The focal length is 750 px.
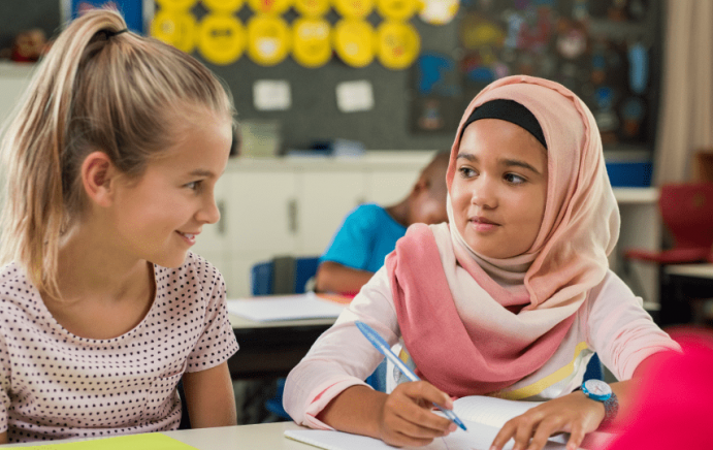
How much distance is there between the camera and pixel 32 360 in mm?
963

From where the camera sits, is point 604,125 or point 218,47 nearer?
point 218,47

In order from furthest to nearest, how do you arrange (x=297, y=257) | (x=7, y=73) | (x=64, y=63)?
(x=7, y=73) → (x=297, y=257) → (x=64, y=63)

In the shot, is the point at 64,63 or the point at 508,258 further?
the point at 508,258

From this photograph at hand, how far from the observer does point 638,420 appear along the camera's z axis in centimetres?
34

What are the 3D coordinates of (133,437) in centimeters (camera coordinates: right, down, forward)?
(-27, 26, 92)

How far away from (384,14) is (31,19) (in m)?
2.18

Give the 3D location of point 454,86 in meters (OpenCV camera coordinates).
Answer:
(0.69, -0.97, 5.21)

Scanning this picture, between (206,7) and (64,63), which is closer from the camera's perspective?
(64,63)

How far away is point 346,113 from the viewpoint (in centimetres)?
497

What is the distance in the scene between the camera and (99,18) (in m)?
1.01

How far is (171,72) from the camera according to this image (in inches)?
39.8

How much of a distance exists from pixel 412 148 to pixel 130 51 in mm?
4224

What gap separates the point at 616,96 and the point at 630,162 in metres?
0.52

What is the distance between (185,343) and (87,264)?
0.19 meters

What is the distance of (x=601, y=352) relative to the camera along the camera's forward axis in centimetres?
114

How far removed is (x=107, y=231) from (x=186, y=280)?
0.17 m

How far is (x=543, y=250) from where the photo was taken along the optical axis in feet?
3.84

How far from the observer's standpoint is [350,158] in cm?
452

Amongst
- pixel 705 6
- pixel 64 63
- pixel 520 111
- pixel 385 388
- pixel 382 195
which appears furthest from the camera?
pixel 705 6

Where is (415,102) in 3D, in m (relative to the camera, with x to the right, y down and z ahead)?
(0.40, -0.84, 5.13)

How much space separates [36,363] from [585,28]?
533cm

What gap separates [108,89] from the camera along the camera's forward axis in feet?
3.18
